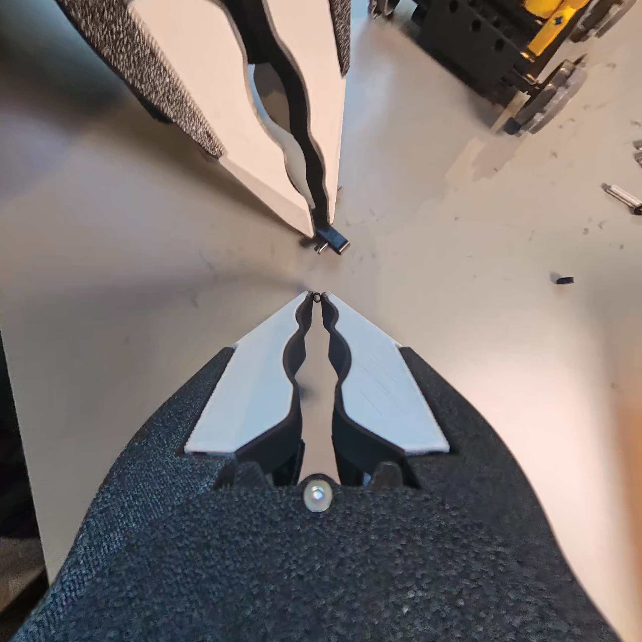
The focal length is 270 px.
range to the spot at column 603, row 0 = 16cm.
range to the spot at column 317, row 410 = 16cm.
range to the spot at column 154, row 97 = 9cm.
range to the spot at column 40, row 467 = 15cm.
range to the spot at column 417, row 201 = 17cm.
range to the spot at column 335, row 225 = 17cm.
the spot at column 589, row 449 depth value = 18cm.
